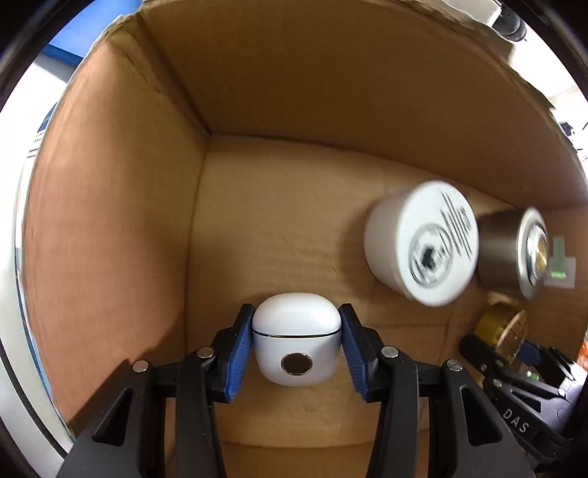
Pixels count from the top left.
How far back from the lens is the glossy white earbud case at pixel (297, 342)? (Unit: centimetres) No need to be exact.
~10 centimetres.
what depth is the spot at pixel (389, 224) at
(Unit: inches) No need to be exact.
~4 inches.
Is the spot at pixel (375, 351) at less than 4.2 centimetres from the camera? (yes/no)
No.
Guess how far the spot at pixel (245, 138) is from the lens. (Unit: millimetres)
~130 millimetres.
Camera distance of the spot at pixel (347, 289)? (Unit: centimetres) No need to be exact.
~14 centimetres.
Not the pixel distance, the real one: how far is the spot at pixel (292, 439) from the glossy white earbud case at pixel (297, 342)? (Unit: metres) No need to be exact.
~0.12 metres.
